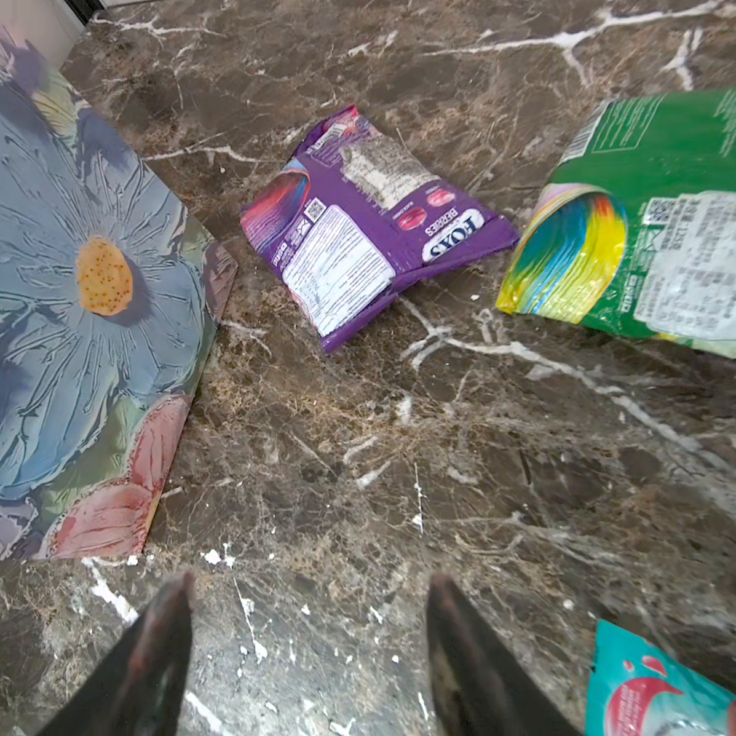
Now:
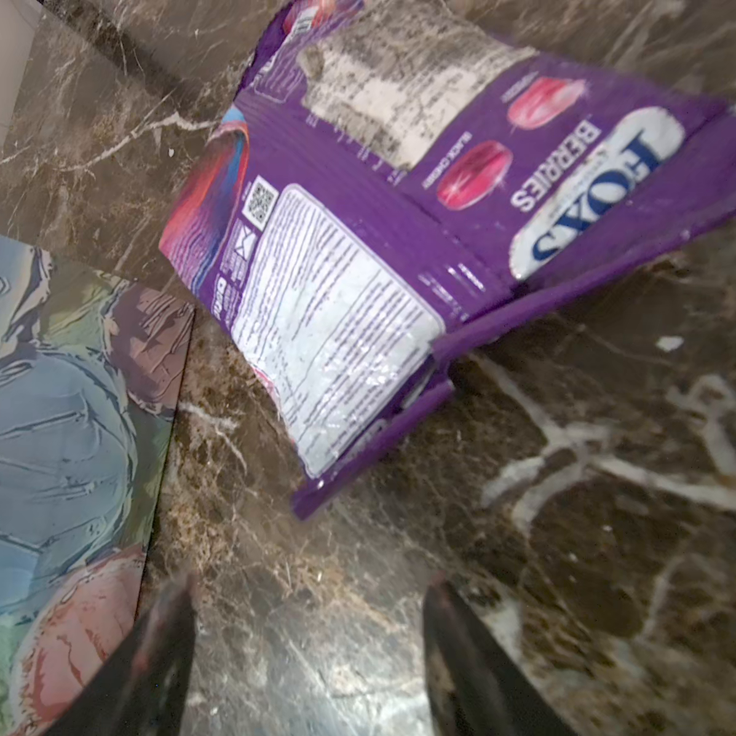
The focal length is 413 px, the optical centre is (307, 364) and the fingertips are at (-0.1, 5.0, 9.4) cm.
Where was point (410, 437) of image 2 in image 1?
[370, 333]
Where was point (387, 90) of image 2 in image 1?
[380, 176]
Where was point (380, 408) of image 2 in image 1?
[364, 305]
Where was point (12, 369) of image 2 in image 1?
[168, 263]
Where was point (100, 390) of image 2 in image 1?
[196, 292]
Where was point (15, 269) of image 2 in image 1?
[175, 211]
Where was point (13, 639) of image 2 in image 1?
[136, 416]
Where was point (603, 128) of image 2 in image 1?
[458, 212]
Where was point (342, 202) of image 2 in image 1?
[358, 217]
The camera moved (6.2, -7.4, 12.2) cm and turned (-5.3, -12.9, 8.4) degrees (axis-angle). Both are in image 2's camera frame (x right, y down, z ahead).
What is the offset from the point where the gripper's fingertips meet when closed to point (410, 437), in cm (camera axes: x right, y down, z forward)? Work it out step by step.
Same point in image 1: (370, 333)
Lens distortion: small
Corrected for the turn = (370, 333) rotated by (5.3, 12.9, -8.4) degrees = (463, 274)
Shift in y = 274 - 437 = -163 px
Pixels from centre = 274 - 364 = -90 px
Depth = (focal length * move down - pixels from centre * move ahead) / shift = (413 * (-7.4) - (-90) * 12.2) / (-163) = (-3056.2 - (-1098)) / (-163) = -1958.2 / (-163) = 12.0 cm
Right of the camera = (x - centre x) * depth / focal length = (410 - 307) * 12.0 / 413 = 3.0 cm
Down from the camera = (y - centre y) * depth / focal length = (437 - 364) * 12.0 / 413 = 2.1 cm
Offset = (right, down, depth) - fingertips = (3.0, 2.1, 12.0) - (-0.1, 5.0, 9.4) = (3.1, -2.9, 2.6) cm
Is that point where the fingertips would close? no
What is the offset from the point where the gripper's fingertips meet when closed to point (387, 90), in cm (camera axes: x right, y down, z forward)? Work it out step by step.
Same point in image 1: (380, 176)
Lens distortion: small
Corrected for the turn = (380, 176) rotated by (5.3, 12.9, -8.4) degrees = (452, 97)
Shift in x = 452 - 387 = 65 px
Pixels from centre = 452 - 307 = 145 px
Depth = (focal length * move right - pixels from centre * move ahead) / shift = (413 * 6.2 - 145 * 12.2) / 65 = (2560.6 - 1769) / 65 = 791.6 / 65 = 12.2 cm
Right of the camera: about 2.4 cm
Down from the camera: about -7.6 cm
Offset = (right, down, depth) - fingertips = (2.4, -7.6, 12.2) - (-0.1, 5.0, 9.4) = (2.5, -12.6, 2.8) cm
Is that point where the fingertips would close? no
